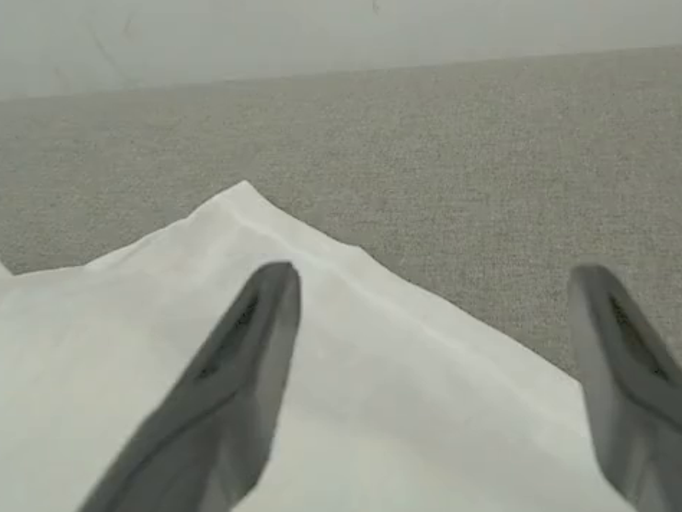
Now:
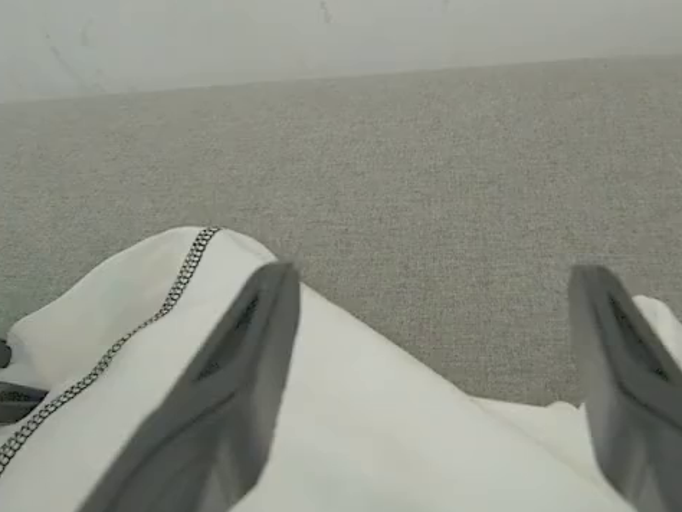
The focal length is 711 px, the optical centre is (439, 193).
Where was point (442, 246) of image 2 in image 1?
[503, 251]
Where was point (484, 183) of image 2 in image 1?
[548, 180]
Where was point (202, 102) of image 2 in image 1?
[243, 94]
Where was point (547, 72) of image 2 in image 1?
[613, 61]
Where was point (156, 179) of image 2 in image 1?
[193, 173]
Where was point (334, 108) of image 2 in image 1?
[382, 99]
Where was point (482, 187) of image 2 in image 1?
[546, 185]
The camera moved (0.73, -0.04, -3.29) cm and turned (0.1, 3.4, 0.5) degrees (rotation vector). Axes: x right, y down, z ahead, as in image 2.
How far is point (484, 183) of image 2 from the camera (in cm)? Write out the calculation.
In image 1: (548, 180)
Lens distortion: small
Without the rotation = (548, 180) rotated by (-0.1, -3.4, -0.5) degrees = (505, 181)
Disparity in x = 505 - 484 = 21 px
Pixels from centre = 505 - 439 = 66 px
Depth = (focal length · move right - pixels from centre · move ahead) / disparity = (711 · 0.73 - 66 · (-3.29)) / 21 = (519.03 - (-217.14)) / 21 = 736.17 / 21 = 35.1 cm
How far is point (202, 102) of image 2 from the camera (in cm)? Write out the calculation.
In image 1: (243, 94)
Lens distortion: small
Without the rotation = (243, 94) rotated by (-0.1, -3.4, -0.5) degrees = (196, 95)
Disparity in y = 95 - 102 = -7 px, too small to triangulate
Estimated depth ≈ 47.9 cm
